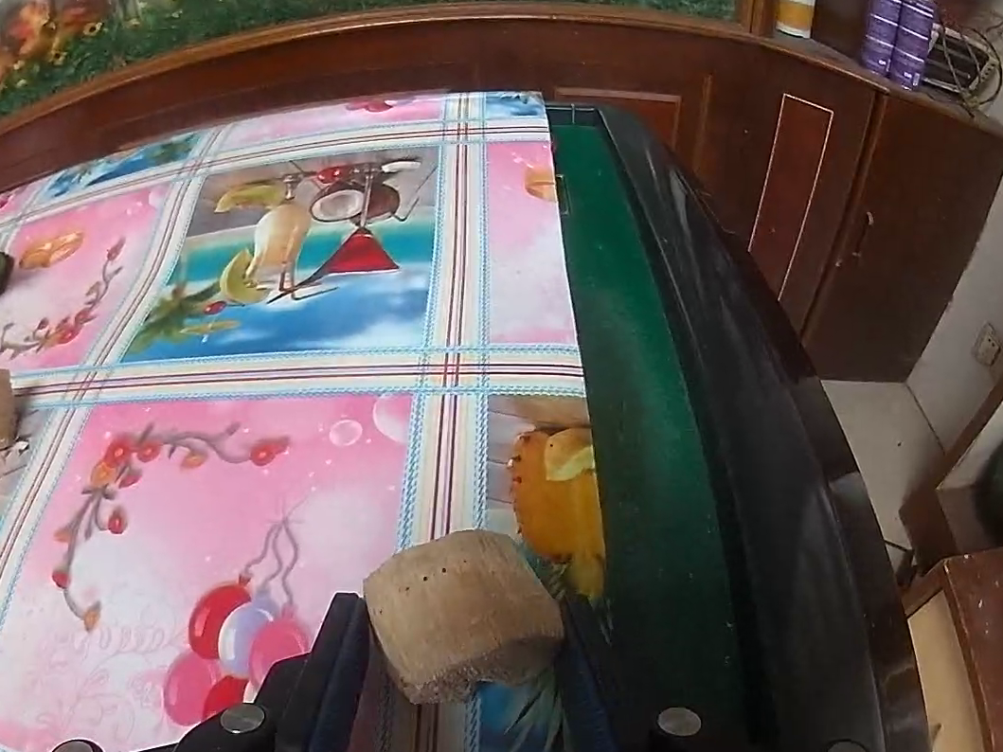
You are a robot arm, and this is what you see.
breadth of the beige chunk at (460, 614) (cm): 3.3
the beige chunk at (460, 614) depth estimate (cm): 10.3
